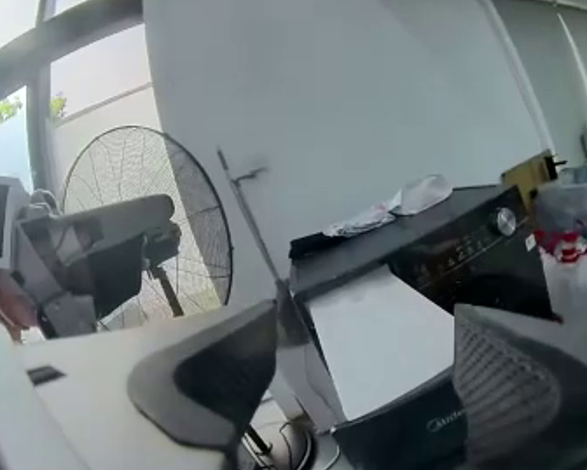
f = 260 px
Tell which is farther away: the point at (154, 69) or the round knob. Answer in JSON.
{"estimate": "point at (154, 69)"}
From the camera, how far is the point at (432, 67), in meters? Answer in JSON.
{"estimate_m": 1.210}
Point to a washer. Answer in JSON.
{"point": [469, 248]}
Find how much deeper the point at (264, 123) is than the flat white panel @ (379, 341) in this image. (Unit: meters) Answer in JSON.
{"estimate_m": 0.831}
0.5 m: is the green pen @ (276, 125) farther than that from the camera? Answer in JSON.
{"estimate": null}
